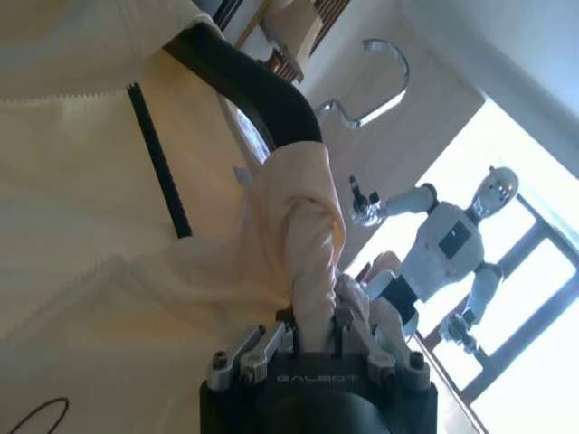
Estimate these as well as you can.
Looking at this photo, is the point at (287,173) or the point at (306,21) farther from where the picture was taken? the point at (306,21)
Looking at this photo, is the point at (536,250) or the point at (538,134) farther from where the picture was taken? the point at (536,250)
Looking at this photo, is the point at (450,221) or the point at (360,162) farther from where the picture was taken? the point at (360,162)
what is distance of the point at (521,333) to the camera 3.58 meters
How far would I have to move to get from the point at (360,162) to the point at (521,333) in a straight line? 2.57 meters
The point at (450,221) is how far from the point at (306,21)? 1.39 meters
